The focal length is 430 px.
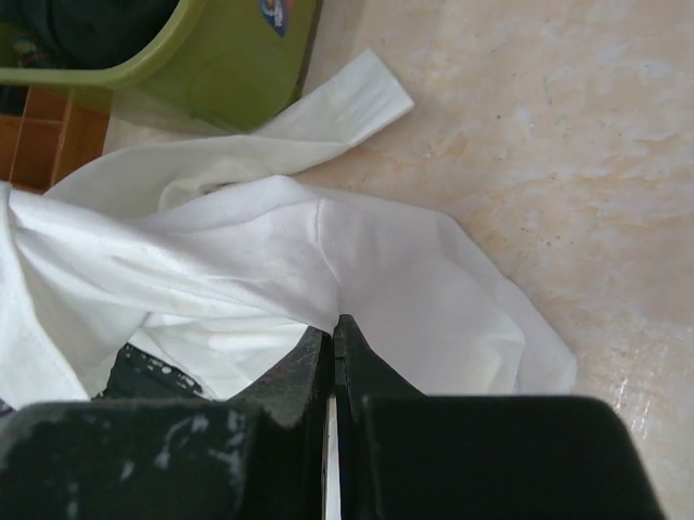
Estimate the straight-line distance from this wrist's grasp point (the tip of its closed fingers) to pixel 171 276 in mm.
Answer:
63

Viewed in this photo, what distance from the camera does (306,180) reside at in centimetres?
40.5

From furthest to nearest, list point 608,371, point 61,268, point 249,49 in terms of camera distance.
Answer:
point 249,49 → point 608,371 → point 61,268

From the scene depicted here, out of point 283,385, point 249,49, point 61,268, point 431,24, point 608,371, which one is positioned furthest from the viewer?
point 431,24

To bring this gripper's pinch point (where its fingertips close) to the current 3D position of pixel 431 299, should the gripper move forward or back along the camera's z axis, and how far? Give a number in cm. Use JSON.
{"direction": "forward", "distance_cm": 14.1}

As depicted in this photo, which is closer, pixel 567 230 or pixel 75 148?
pixel 567 230

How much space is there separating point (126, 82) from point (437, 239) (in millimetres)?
244

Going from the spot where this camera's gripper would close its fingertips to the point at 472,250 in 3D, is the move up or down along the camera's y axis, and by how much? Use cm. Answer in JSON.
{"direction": "up", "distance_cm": 3.0}

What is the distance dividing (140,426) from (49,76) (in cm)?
36.2

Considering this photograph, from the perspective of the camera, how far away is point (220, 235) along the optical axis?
0.166 meters

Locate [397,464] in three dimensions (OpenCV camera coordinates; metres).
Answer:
(0.004, 0.015, 0.031)

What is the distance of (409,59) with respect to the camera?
0.374 m

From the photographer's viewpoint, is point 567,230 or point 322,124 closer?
point 567,230

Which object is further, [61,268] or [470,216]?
[470,216]

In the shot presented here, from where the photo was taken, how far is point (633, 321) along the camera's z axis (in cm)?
29.1

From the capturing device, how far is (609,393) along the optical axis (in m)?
0.293

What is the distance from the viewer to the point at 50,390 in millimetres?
181

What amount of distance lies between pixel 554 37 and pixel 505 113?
0.067m

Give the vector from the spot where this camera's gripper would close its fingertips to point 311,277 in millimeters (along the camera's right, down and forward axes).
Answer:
(-9, -15, 9)

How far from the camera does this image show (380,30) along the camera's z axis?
15.29 inches

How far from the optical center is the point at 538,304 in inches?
12.43

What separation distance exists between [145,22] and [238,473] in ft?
1.074

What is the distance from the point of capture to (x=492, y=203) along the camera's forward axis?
33.5 cm

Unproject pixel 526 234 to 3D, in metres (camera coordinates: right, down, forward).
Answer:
(0.137, -0.022, 0.324)

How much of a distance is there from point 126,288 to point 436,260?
0.214 meters

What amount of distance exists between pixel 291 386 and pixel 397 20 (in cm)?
39.1

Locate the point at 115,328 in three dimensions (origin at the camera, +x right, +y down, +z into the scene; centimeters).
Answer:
(-9.9, 2.8, 18.0)
